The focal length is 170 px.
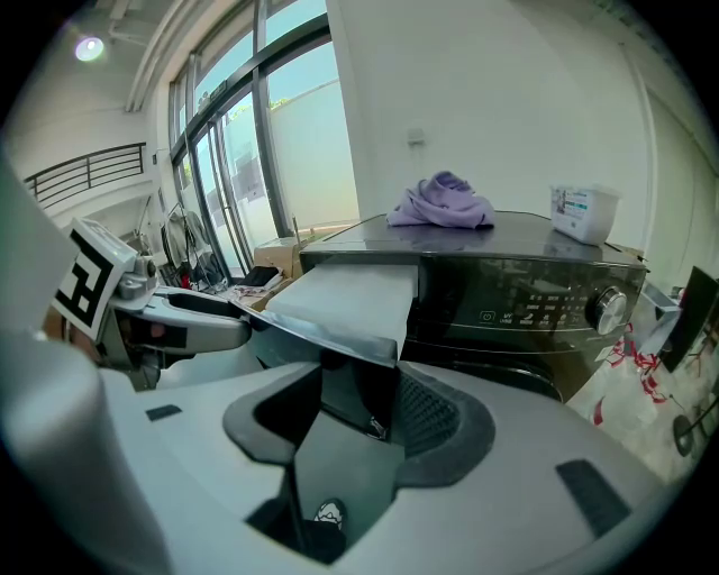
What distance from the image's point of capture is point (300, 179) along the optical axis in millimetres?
1288

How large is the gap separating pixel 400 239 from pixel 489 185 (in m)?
0.87

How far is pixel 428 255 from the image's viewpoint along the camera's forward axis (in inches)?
7.32

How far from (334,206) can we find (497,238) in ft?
4.22

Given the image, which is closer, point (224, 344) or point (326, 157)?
point (224, 344)

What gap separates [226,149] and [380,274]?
8.345 feet

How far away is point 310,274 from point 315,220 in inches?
51.27

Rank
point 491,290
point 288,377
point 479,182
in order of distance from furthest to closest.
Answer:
point 479,182, point 491,290, point 288,377

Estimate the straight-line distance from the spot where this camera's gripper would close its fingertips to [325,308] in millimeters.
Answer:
62

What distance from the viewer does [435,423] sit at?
0.05 meters

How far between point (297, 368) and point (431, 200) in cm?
35.5

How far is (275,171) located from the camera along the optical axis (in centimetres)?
134.3

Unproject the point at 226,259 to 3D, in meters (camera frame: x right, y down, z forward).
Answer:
(-2.082, -0.325, 2.242)

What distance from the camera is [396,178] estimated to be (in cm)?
84.3

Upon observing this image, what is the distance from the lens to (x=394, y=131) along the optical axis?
2.378 ft

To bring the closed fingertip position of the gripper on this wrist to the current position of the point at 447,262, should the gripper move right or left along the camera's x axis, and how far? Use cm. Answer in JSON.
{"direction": "right", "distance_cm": 10.7}

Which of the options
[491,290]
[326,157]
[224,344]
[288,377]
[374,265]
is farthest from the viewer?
[326,157]

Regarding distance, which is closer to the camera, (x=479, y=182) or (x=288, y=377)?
(x=288, y=377)

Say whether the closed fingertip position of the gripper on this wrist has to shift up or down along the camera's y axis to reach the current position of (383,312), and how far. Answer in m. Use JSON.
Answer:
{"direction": "up", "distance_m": 0.025}

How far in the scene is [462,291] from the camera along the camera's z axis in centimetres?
17.9

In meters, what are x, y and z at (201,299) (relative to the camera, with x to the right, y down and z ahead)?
(-0.198, 0.023, 0.166)

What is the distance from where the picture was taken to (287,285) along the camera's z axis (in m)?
1.07

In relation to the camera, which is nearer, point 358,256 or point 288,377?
point 288,377

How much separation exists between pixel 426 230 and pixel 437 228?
2.6 cm

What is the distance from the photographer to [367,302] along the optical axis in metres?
0.15

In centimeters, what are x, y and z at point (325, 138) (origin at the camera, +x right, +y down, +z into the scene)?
(-26.0, -109.2, 105.9)

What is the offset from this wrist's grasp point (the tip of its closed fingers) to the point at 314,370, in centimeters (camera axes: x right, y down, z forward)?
(-1.7, -0.6, -2.5)
